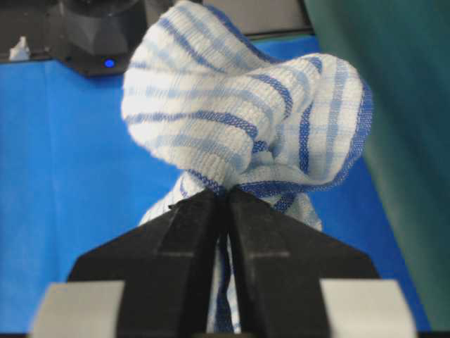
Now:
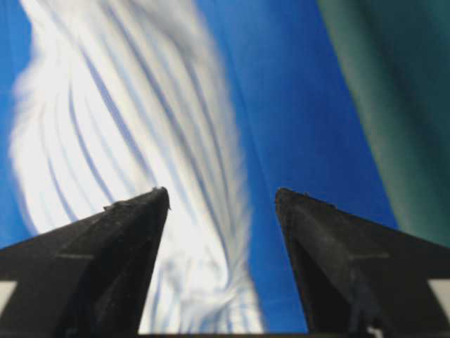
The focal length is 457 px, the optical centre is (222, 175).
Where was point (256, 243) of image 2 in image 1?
hidden
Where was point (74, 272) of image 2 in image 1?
on the gripper
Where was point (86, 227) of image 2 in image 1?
on the gripper
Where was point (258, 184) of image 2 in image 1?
hidden
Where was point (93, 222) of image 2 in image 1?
on the gripper
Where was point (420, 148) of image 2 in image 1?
[434, 217]
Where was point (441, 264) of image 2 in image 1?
on the gripper
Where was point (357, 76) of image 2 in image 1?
[371, 148]
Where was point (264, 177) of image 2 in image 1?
hidden
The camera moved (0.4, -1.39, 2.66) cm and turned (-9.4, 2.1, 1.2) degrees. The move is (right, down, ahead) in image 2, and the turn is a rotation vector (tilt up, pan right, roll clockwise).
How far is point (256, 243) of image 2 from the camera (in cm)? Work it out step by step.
Match in image 1: hidden, so can't triangulate
Depth ≈ 52.2 cm
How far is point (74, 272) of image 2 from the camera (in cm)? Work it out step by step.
Match in image 1: it moves with the camera, so can't triangulate
Depth ≈ 8.1 cm
